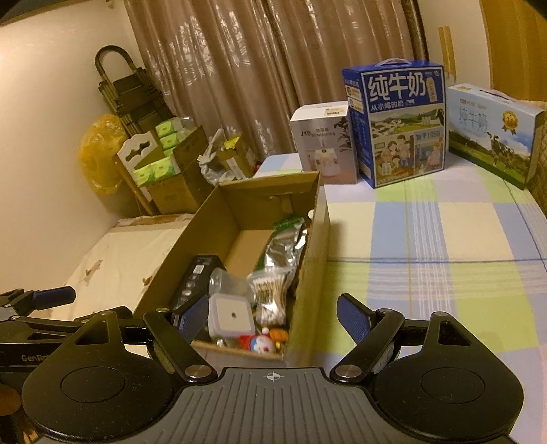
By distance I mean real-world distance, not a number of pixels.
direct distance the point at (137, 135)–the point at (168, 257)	135 cm
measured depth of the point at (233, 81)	148 cm
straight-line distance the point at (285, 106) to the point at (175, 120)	69 cm
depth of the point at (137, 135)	133 cm
